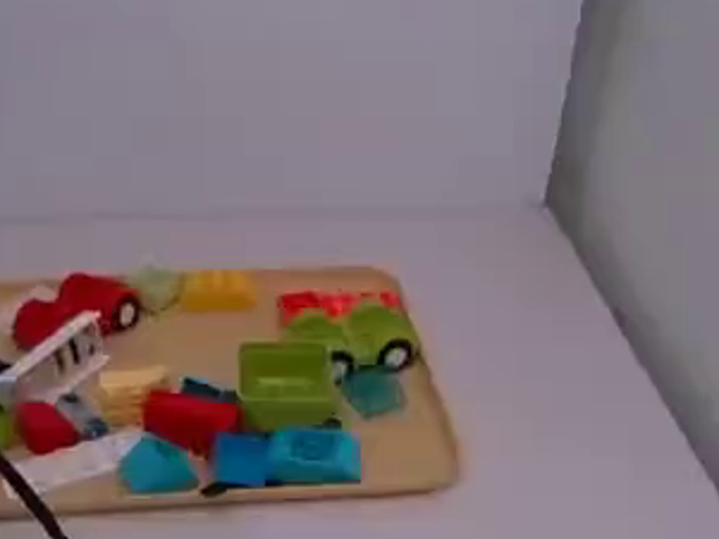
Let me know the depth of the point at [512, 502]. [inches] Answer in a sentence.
From the lens, the point at [512, 502] is about 23.7 in away.
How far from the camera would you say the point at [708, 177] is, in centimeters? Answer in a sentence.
Seen from the camera, the point at [708, 177] lies at a depth of 70.2 cm.
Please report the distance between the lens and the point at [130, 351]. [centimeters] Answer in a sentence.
Relative to the camera, the point at [130, 351] sits at a depth of 70.7 cm.
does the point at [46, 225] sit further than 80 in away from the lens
Nope.
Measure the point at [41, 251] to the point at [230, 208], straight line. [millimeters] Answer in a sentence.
The real-world distance between the point at [41, 251] and the point at [230, 208] is approximately 186 mm.
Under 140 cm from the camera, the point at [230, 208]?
Yep.
